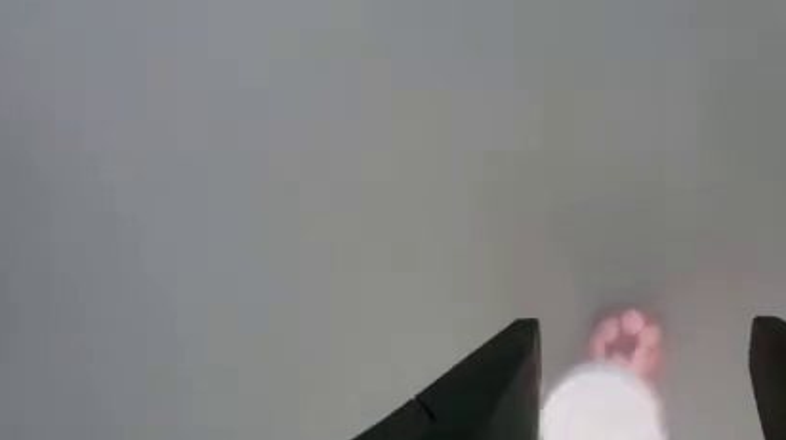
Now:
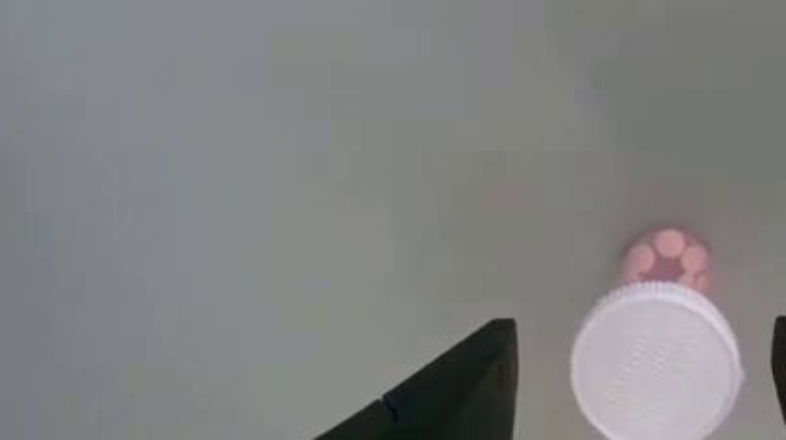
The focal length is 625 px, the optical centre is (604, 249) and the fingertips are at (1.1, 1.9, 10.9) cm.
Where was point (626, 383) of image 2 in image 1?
[584, 431]
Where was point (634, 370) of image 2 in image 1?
[590, 425]
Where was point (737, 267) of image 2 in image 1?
[683, 342]
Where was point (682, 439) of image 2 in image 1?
out of view
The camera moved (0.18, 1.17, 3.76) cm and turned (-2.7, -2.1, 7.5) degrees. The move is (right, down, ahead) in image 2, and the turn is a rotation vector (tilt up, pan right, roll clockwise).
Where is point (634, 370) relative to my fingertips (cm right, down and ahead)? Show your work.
Same point in image 1: (590, 425)
Lens distortion: small
Corrected for the turn = (590, 425) rotated by (2.7, 2.1, -7.5) degrees = (634, 393)
Shift in y = 393 - 370 = 23 px
Pixels from centre = 393 - 249 = 144 px
Depth = (focal length · move down - pixels from centre · move ahead) / shift = (625 · 1.17 - 144 · 3.76) / 23 = (731.25 - 541.44) / 23 = 189.81 / 23 = 8.3 cm
Right of the camera = (x - centre x) · depth / focal length = (634 - 604) · 8.3 / 625 = 0.4 cm
Down from the camera = (y - centre y) · depth / focal length = (370 - 249) · 8.3 / 625 = 1.6 cm
From the fingertips = (right, down, depth) - fingertips = (0.4, 1.6, 8.3) - (1.1, 1.9, 10.9) = (-0.7, -0.3, -2.6) cm
Between the fingers? maybe
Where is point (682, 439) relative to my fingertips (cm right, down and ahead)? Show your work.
Same point in image 1: out of view, so can't triangulate
Depth by eye ≈ 9.4 cm
Right of the camera = (x - centre x) · depth / focal length = (682 - 604) · 9.4 / 625 = 1.2 cm
Down from the camera = (y - centre y) · depth / focal length = (439 - 249) · 9.4 / 625 = 2.9 cm
From the fingertips = (right, down, depth) - fingertips = (1.2, 2.9, 9.4) - (1.1, 1.9, 10.9) = (0.1, 1.0, -1.5) cm
Between the fingers? yes
